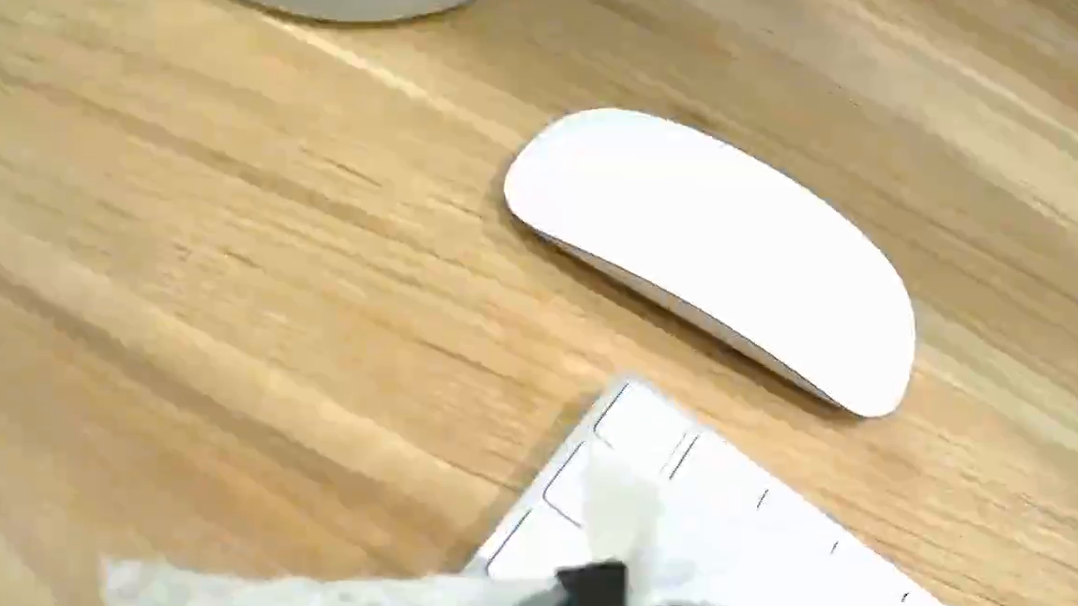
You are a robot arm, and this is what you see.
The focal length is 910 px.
1. I'm curious how long the mouse at (649, 199) is.
11.1 cm.
